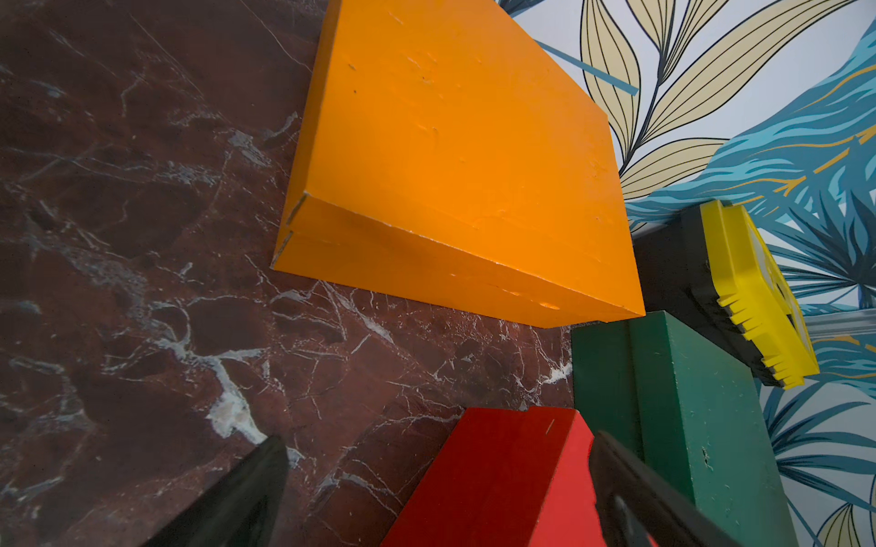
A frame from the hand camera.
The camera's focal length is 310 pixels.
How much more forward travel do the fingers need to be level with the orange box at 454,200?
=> 12.6cm
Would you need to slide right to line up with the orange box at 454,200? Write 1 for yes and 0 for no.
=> 1
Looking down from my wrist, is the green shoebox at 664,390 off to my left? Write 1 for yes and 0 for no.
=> 0
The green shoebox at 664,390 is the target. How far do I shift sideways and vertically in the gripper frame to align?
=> right by 23.5cm, down by 15.7cm
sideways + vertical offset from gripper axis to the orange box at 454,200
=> right by 1.1cm, up by 4.0cm
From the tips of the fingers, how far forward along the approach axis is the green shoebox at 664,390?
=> 16.9cm
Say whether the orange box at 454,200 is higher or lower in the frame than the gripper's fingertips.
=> higher
